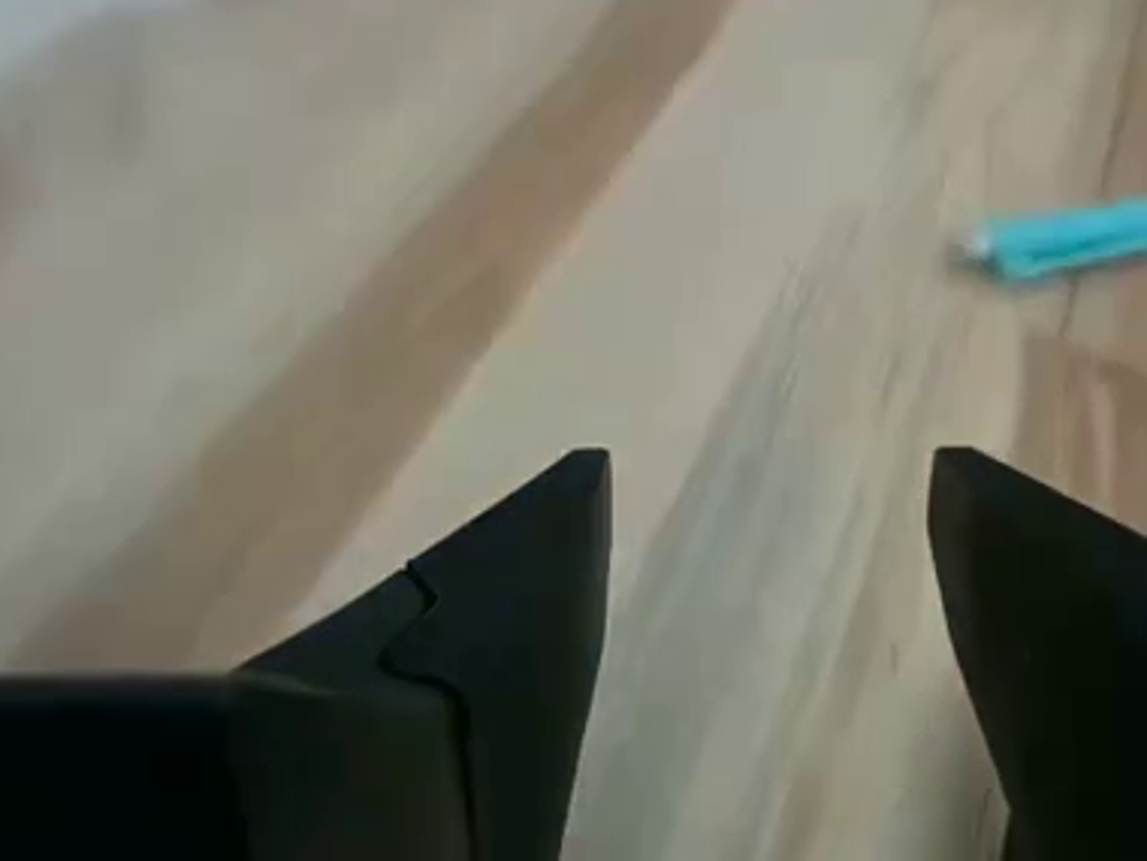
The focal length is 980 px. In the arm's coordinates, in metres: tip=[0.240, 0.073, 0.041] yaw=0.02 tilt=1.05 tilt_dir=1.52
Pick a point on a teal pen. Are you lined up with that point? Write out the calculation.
Teal pen: pixel (1033, 246)
Going straight down, the gripper lands at: (716, 673)
Error right in the image ≈ 0.068 m
Error up in the image ≈ 0.089 m
Image right, in the arm's axes = (cos(yaw), sin(yaw)) = (cos(0.02), sin(0.02)) = (1.000, 0.020)
Image up, in the arm's axes = (-sin(yaw), cos(yaw)) = (-0.020, 1.000)
Move = error right × image right + error up × image up = 0.068 × (1.000, 0.020) + 0.089 × (-0.020, 1.000) = (0.066, 0.090) m
New position = tip + move = (0.240, 0.073) + (0.066, 0.090) = (0.306, 0.163) m
Distance to move = √(0.066² + 0.090²) = 0.112 m
Lined up (within 0.02 m)? 0.112 ≥ 0.02, so no
